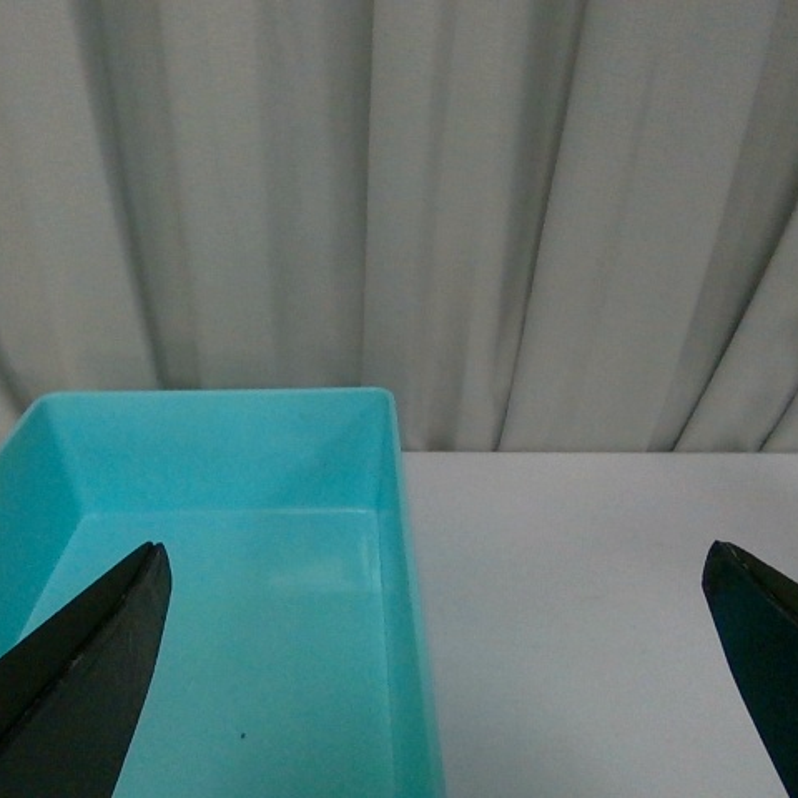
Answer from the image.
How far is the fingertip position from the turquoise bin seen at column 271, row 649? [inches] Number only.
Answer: 12.6
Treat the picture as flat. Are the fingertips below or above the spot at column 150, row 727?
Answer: above
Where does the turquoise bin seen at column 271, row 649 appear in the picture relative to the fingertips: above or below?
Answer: below
